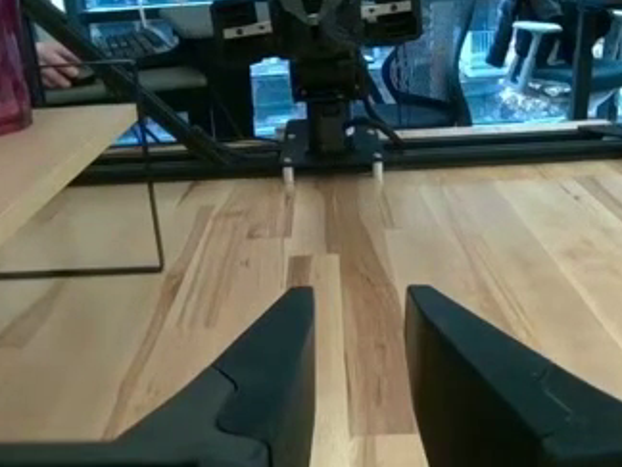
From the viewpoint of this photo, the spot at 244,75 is 43.1 in away.
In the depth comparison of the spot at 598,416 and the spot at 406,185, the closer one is the spot at 598,416.
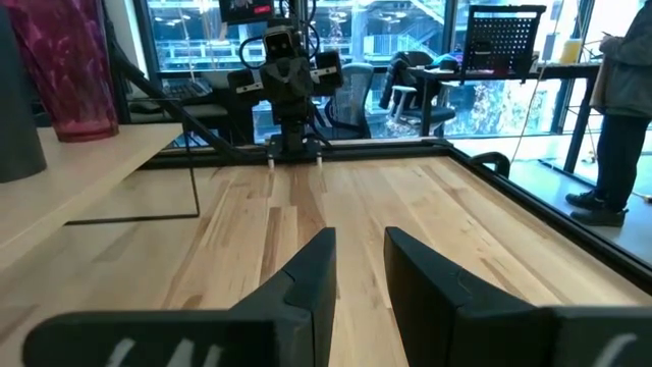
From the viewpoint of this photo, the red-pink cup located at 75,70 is 14.1 in away.
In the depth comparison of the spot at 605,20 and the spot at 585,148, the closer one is the spot at 605,20.
